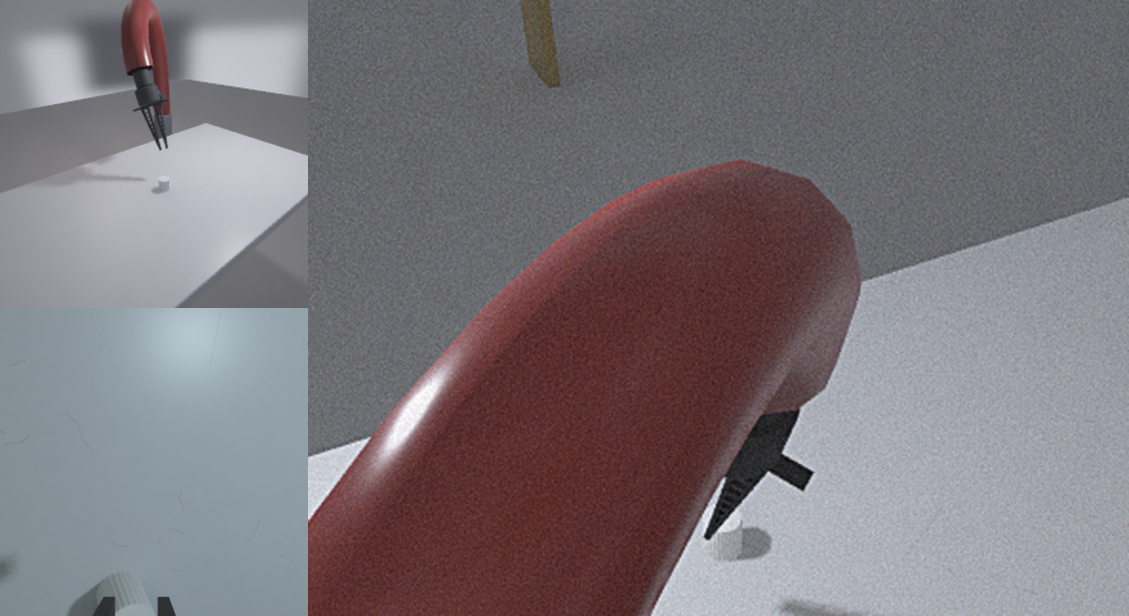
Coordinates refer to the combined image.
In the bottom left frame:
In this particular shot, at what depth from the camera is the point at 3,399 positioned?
0.173 metres

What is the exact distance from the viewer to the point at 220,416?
21.3 cm

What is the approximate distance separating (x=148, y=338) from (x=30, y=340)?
0.059 m

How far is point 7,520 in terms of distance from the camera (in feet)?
0.622

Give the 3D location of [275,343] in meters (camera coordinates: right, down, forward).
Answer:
(0.074, -0.072, 0.211)

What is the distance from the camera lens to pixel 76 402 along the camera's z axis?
0.603 ft

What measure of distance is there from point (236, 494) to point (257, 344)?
0.096 meters

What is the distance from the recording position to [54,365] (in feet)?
0.576

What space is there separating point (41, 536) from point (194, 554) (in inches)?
3.96

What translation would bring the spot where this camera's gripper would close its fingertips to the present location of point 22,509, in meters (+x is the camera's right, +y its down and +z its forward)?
(-0.065, -0.027, 0.066)

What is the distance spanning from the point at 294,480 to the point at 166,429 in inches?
4.16

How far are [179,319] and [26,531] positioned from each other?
143 mm

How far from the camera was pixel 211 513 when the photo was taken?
0.758ft

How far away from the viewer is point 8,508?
0.617 feet

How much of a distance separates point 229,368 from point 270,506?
10.3 cm

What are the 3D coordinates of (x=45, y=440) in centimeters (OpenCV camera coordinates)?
(-5.7, -1.2, 18.4)

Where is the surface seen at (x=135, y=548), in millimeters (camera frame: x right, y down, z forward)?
(-12, 54, 220)

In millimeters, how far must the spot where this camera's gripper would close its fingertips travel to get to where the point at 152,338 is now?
134

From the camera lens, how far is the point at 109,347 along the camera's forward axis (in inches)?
7.14

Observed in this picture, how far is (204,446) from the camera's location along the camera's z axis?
21.5 cm
